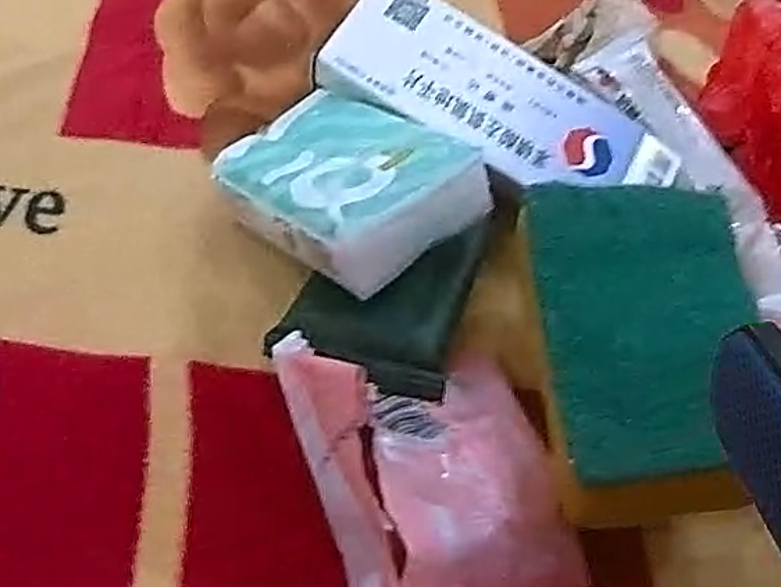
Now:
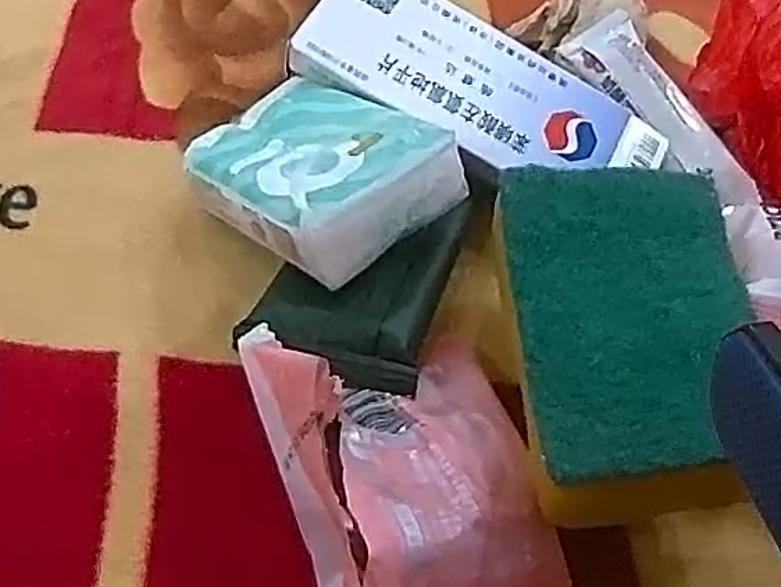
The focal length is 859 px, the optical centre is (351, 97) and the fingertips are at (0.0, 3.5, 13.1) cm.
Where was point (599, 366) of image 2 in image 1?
[622, 374]
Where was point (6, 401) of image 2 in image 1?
[18, 403]
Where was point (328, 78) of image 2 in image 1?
[354, 92]
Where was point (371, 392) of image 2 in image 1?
[399, 398]
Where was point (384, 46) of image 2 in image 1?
[409, 62]
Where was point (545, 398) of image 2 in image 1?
[573, 405]
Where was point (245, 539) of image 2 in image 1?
[278, 539]
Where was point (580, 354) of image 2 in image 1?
[604, 362]
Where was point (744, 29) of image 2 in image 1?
[754, 51]
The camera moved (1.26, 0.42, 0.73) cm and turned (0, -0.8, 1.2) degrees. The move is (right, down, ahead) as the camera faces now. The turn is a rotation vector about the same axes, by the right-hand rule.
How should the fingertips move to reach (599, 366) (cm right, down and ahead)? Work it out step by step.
Same point in image 1: (622, 374)
Lens distortion: too large to triangulate
Estimated depth ≈ 18.7 cm
Right of the camera ≈ 5.8 cm
Down from the camera ≈ 6.3 cm
From the fingertips = (right, down, depth) - fingertips = (5.8, 6.3, 18.7) - (0.0, 3.5, 13.1) = (5.8, 2.8, 5.6) cm
Between the fingers? no
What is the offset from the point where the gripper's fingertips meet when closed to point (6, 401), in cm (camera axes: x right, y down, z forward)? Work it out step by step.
Same point in image 1: (18, 403)
Lens distortion: too large to triangulate
Estimated depth ≈ 21.3 cm
Right of the camera ≈ -9.6 cm
Down from the camera ≈ 8.4 cm
From the fingertips = (right, down, depth) - fingertips = (-9.6, 8.4, 21.3) - (0.0, 3.5, 13.1) = (-9.6, 4.9, 8.2) cm
Between the fingers? no
